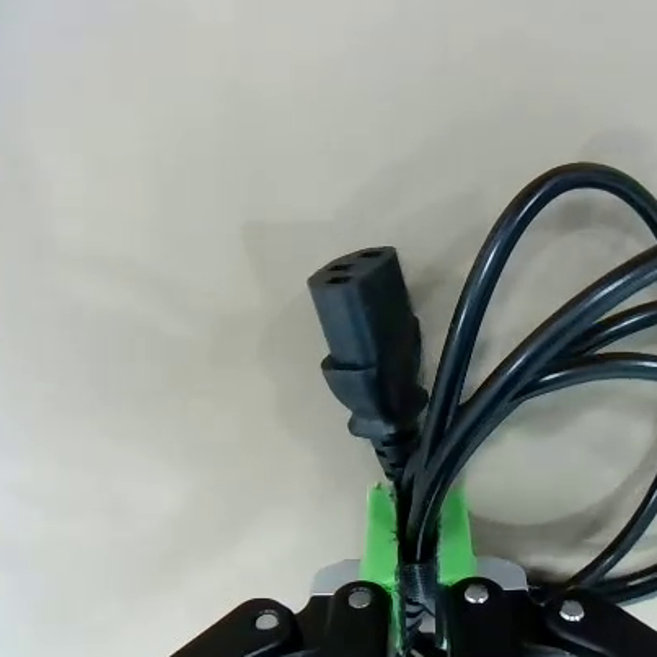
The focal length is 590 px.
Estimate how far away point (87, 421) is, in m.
0.154
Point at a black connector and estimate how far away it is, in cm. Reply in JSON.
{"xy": [369, 323], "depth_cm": 12.0}
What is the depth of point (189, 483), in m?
0.164
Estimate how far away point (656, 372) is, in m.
0.134
